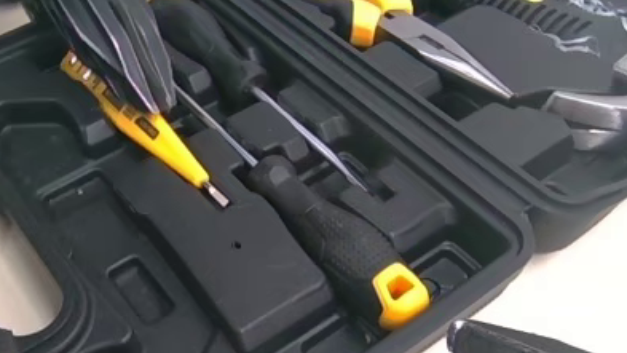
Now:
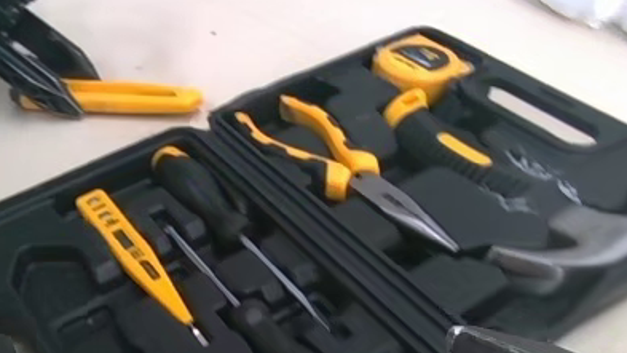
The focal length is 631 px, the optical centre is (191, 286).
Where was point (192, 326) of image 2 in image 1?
[207, 186]
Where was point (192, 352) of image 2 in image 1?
[207, 219]
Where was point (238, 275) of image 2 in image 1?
[254, 131]
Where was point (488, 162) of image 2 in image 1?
out of view
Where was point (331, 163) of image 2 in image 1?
[357, 2]
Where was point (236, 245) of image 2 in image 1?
[249, 97]
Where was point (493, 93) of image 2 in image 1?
out of view
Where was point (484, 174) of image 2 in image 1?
[535, 13]
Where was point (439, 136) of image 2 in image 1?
out of view
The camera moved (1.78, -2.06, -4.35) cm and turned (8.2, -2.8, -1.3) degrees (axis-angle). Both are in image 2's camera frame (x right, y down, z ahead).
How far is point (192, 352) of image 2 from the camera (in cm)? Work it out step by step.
Same point in image 1: (207, 219)
Lens distortion: small
Corrected for the turn = (207, 219) rotated by (-8.2, 2.8, 1.3) degrees = (238, 310)
Shift in x = 238 − 192 = 46 px
Pixels from centre = 238 − 191 = 47 px
Depth = (focal length × move right − pixels from centre × move ahead) / shift = (631 × 1.78 − 47 × (-4.35)) / 46 = (1123.18 − (-204.45)) / 46 = 1327.63 / 46 = 28.9 cm
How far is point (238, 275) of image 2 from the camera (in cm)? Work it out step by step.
Same point in image 1: (254, 131)
Lens distortion: small
Corrected for the turn = (254, 131) rotated by (-8.2, 2.8, 1.3) degrees = (286, 225)
Shift in y = 225 − 275 = -50 px
Pixels from centre = 225 − 286 = -61 px
Depth = (focal length × move down − pixels from centre × move ahead) / shift = (631 × (-2.06) − (-61) × (-4.35)) / (-50) = (-1299.86 − 265.35) / (-50) = -1565.21 / (-50) = 31.3 cm
